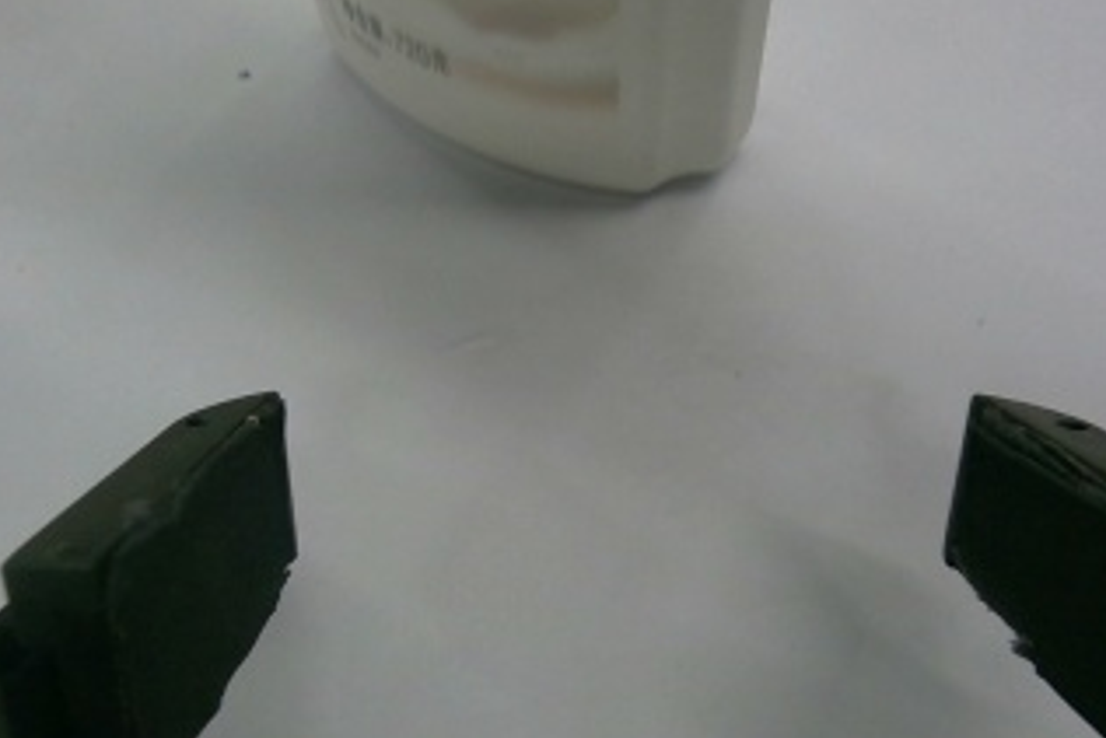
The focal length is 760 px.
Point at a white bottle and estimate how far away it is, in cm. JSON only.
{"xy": [575, 68], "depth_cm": 12.7}
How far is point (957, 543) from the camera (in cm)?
9.1
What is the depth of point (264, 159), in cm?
16.2
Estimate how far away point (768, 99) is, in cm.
16.8
